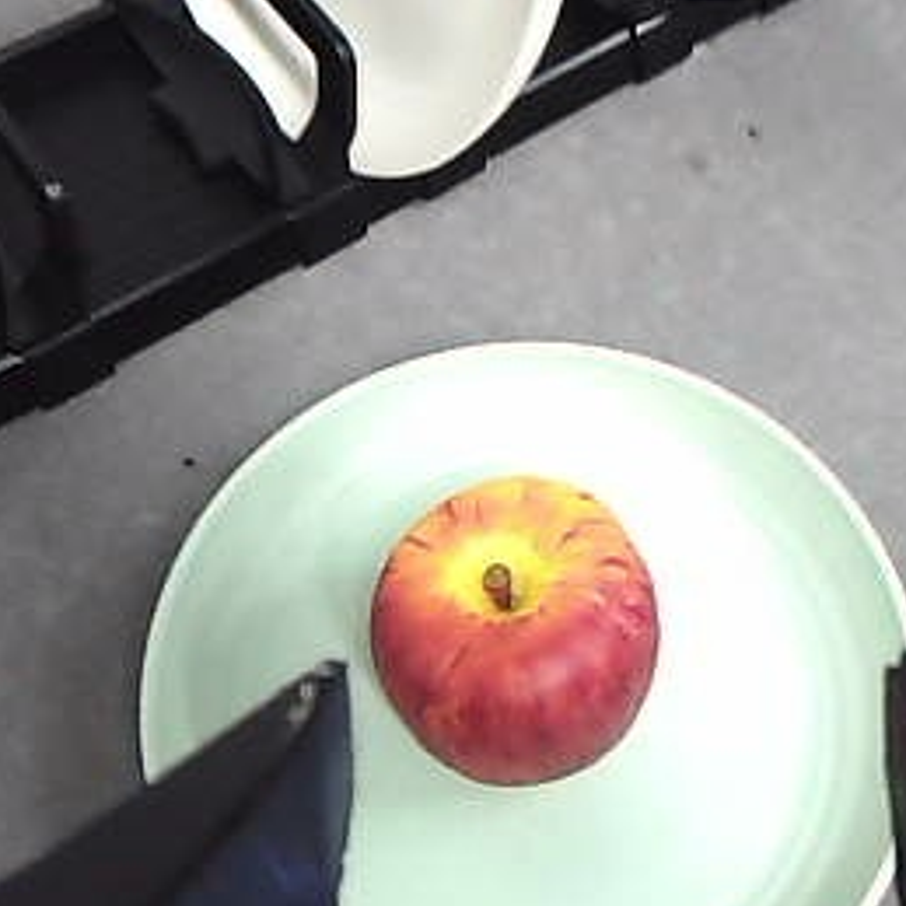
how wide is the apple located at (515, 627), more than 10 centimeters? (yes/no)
No
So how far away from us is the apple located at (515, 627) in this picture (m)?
Maybe 0.364 meters.
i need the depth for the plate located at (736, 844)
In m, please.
Somewhere near 0.407 meters.
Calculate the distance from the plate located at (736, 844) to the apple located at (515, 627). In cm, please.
The distance is about 9.2 centimeters.
